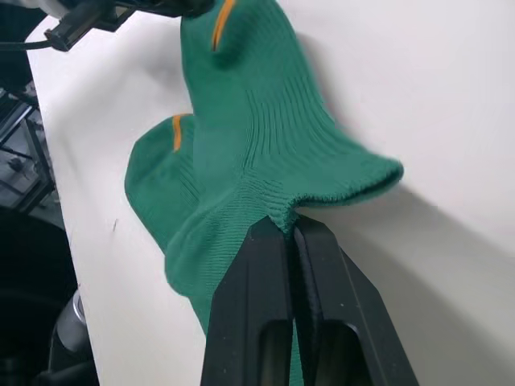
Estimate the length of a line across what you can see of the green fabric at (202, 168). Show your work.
True span: about 12.9 cm
Opposite edges: (140, 217), (314, 82)
Span in the image = sqrt((314 - 140)^2 + (217 - 82)^2) = 220 px
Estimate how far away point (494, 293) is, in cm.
10.9
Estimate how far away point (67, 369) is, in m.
0.299
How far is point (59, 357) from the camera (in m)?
0.338
